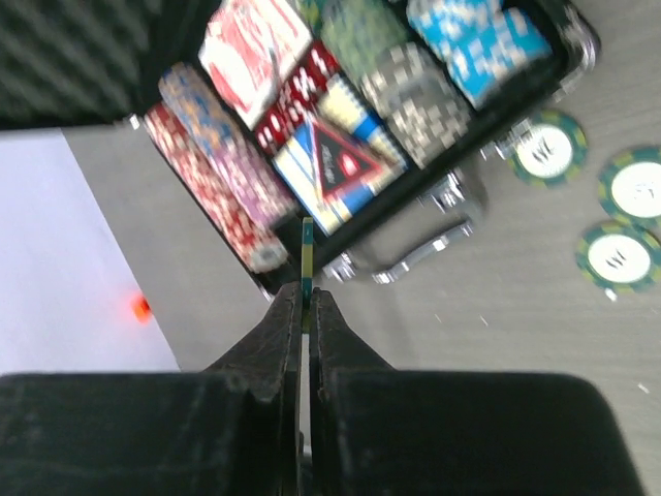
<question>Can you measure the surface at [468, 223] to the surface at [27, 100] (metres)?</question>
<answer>0.333 metres</answer>
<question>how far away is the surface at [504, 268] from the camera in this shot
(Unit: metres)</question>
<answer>0.285 metres</answer>
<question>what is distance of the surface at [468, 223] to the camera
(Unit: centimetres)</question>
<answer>28.0 centimetres</answer>
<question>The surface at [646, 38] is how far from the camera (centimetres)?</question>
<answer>19.9 centimetres</answer>
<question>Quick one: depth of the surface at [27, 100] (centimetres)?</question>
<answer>32.8 centimetres</answer>
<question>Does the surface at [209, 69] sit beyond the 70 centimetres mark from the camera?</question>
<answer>no</answer>
